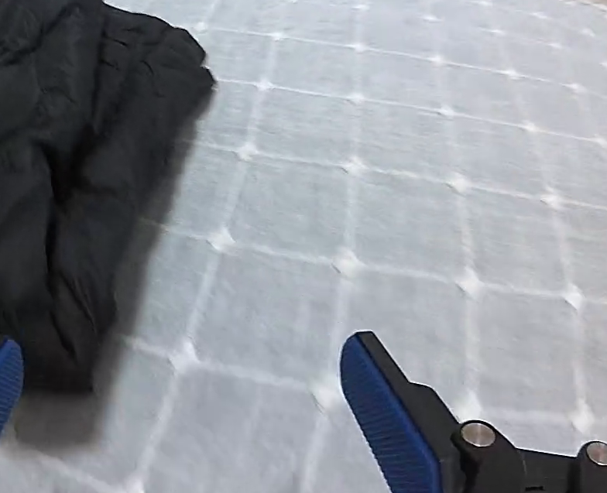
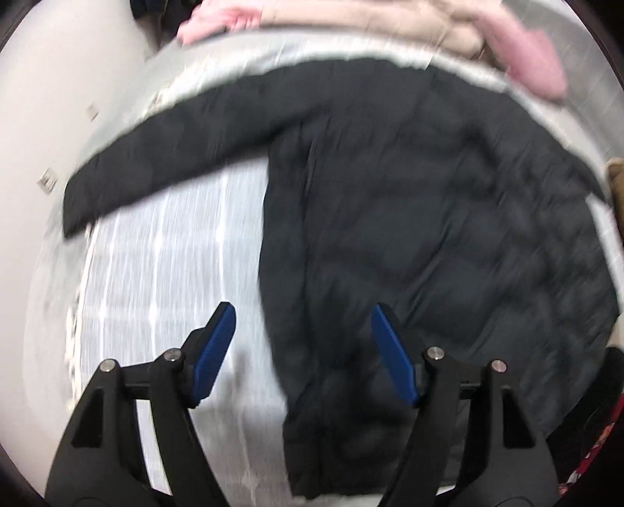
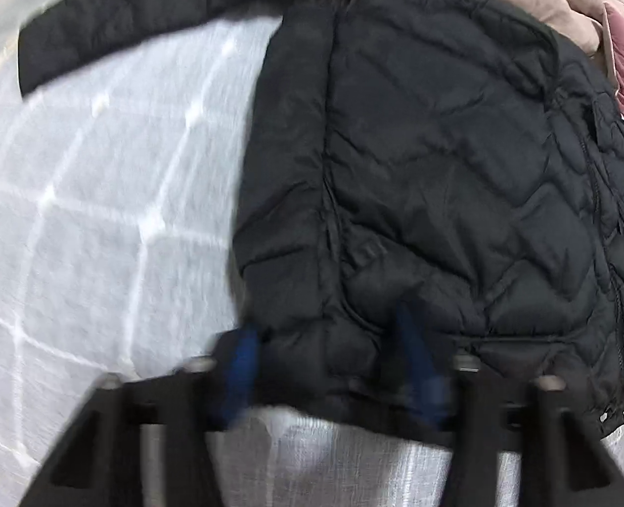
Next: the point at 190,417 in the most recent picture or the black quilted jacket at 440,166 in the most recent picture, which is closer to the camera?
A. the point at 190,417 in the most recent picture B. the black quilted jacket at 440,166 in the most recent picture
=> A
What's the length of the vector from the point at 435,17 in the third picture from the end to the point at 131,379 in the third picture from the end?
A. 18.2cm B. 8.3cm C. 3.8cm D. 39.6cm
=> D
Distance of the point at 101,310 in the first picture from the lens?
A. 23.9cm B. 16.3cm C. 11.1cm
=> B
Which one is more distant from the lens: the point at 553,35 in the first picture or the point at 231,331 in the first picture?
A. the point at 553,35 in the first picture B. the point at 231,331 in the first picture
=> A
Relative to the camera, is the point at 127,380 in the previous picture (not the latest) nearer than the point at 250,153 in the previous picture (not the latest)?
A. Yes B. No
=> A
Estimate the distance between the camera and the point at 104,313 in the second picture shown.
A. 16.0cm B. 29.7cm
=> A
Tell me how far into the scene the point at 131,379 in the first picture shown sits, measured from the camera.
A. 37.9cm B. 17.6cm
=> B
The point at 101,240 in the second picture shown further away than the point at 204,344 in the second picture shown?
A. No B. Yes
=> B
